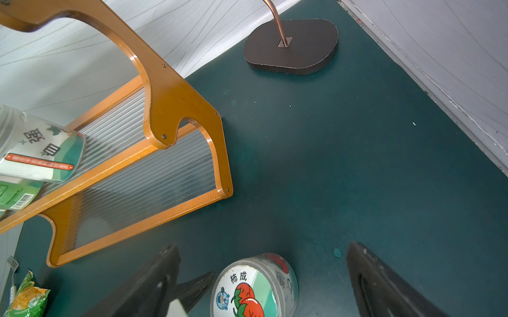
<question>Estimate the camera's range to the tomato jar at pixel (254, 288).</question>
<answer>0.191 m</answer>
<question>Measure the sideways offset of the tomato jar at pixel (254, 288) from the jaws.</question>
<answer>left: 0.007 m</answer>
